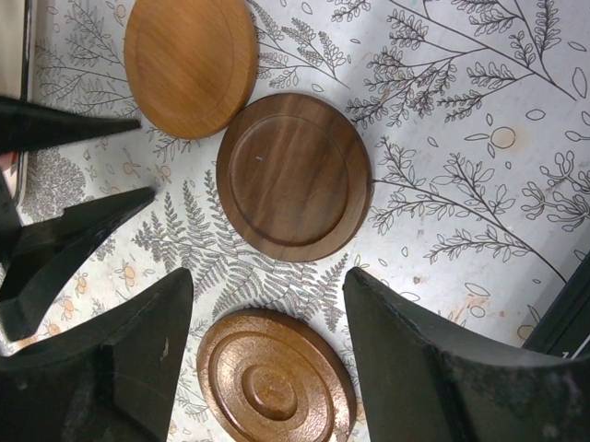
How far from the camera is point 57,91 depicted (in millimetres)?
276

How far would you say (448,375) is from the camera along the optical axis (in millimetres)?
63

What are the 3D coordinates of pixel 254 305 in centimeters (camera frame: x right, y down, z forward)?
(-2.6, 5.3, 25.0)

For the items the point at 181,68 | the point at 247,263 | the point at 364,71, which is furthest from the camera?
the point at 247,263

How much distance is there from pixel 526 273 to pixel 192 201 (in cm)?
18.5

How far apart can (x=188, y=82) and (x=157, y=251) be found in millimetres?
119

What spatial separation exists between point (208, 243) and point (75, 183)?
4.99 inches

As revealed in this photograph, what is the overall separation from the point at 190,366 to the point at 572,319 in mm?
238

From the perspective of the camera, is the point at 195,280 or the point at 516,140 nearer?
the point at 516,140

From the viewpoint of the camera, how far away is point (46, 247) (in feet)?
0.641

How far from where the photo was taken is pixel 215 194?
242mm

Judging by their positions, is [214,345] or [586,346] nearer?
[586,346]

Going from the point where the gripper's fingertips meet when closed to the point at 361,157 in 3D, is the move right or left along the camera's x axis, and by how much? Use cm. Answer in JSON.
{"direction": "right", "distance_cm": 4.2}

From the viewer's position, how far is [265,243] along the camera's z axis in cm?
22.7

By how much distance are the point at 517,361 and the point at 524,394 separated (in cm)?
1.6

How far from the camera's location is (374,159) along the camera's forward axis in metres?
0.197

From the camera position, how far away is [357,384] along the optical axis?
23.3 centimetres

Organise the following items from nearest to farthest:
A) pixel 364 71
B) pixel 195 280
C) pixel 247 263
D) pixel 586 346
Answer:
pixel 586 346 → pixel 364 71 → pixel 247 263 → pixel 195 280

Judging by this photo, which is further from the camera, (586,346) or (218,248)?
(218,248)

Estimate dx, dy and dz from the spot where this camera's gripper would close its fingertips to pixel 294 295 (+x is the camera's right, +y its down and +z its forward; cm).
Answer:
(1.0, 2.4, 8.7)

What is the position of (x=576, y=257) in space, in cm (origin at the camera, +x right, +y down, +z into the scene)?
(11.8, 1.5, 17.3)

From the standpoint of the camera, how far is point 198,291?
268 millimetres

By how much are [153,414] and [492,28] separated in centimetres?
18.3

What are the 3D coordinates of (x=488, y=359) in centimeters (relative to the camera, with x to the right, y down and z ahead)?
(3.0, 2.2, 6.4)

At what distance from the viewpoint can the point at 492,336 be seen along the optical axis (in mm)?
195

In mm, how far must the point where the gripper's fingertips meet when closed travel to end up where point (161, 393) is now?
58

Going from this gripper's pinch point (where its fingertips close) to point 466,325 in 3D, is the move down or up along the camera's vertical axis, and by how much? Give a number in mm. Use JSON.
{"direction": "down", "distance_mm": 31}
